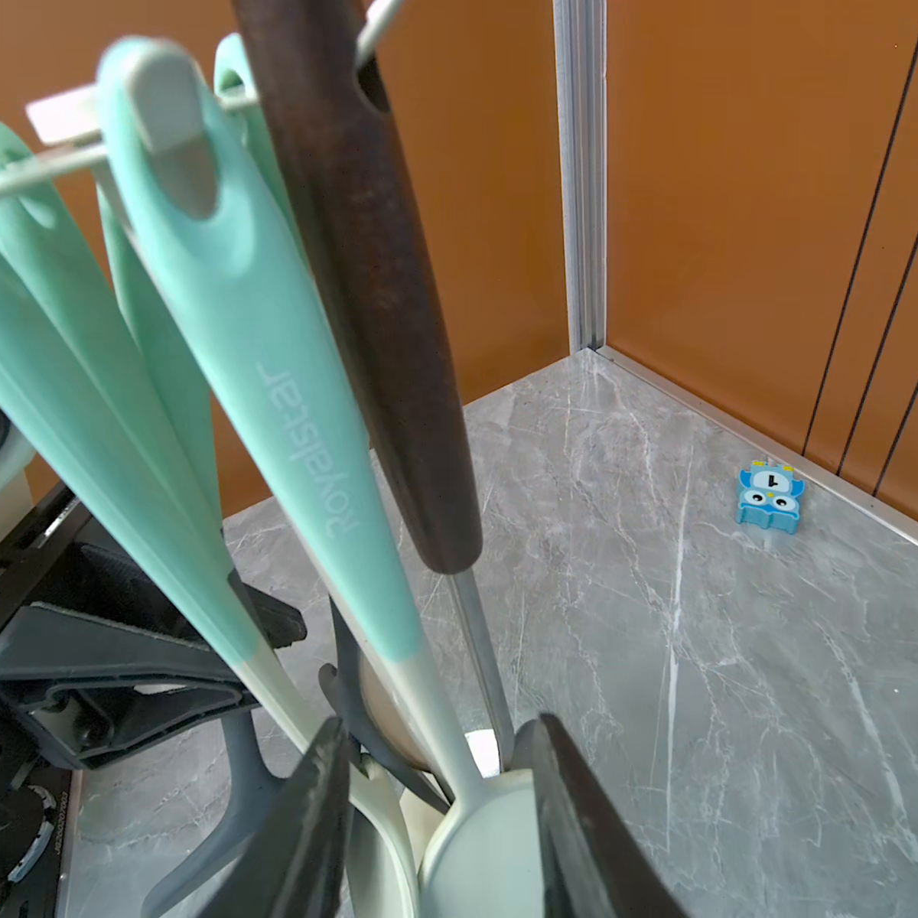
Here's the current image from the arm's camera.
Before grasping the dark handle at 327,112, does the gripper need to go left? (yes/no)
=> yes
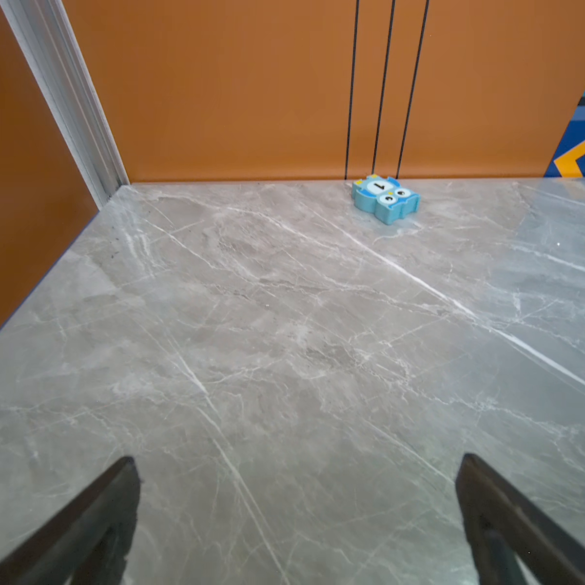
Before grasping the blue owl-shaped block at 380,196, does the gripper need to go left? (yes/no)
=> no
